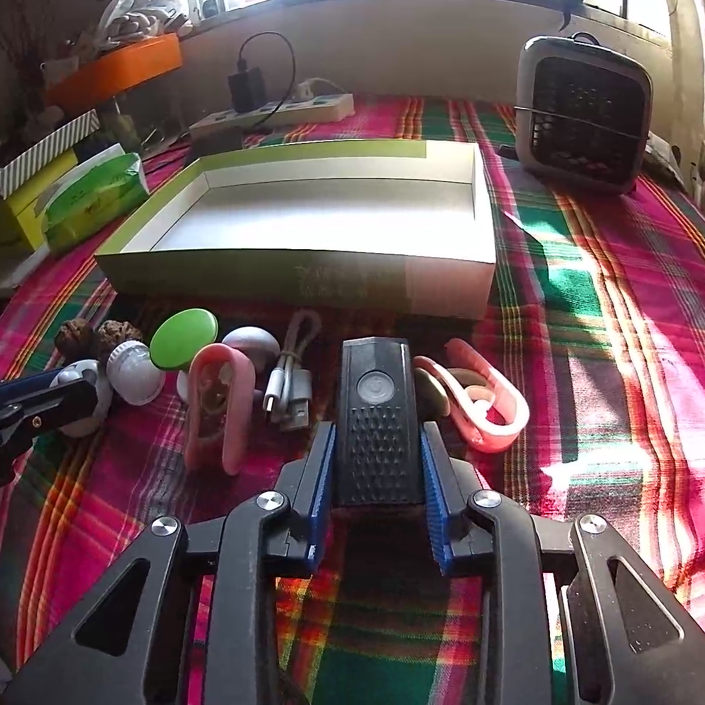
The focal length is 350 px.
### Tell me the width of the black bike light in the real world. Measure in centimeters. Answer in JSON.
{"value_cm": 3}

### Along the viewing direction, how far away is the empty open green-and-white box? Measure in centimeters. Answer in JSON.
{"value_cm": 23}

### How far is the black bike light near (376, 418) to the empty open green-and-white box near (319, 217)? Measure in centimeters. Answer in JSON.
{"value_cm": 16}

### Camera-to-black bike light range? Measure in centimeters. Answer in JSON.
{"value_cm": 11}

